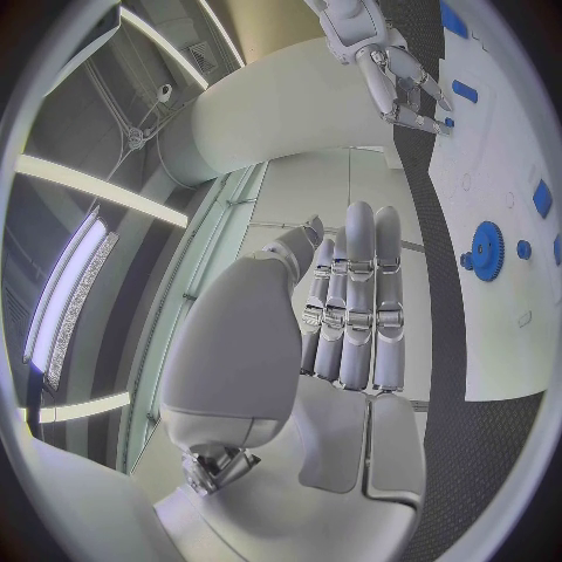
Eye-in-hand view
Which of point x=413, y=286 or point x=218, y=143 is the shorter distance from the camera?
Point x=413, y=286.
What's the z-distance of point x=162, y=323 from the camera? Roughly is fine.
Roughly 138 centimeters.
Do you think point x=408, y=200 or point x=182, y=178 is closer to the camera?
Point x=408, y=200.
